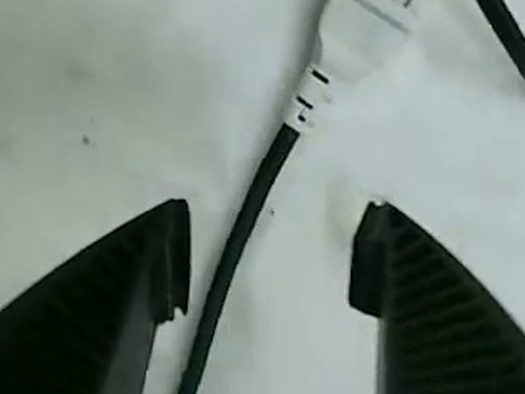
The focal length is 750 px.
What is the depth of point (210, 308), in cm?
19.3
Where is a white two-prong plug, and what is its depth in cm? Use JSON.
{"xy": [364, 27], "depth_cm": 17.1}
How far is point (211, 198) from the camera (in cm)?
19.2
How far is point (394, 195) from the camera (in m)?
0.19
